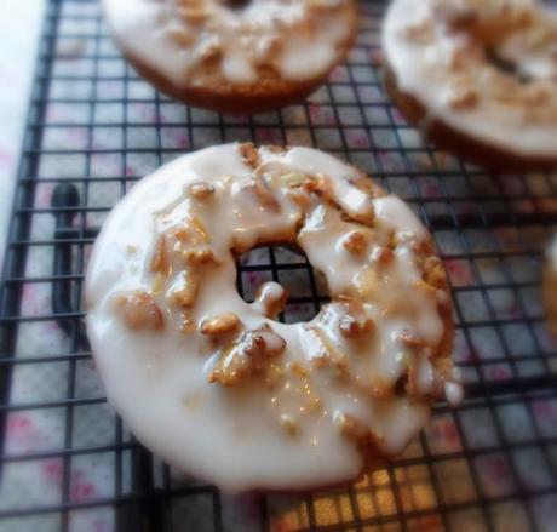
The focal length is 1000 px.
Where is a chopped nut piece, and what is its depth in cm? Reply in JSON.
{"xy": [246, 356], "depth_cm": 19.8}
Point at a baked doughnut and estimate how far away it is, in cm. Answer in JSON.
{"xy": [239, 348], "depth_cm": 20.0}
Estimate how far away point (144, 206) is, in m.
0.219
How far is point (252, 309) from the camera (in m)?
0.210
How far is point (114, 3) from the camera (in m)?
0.267
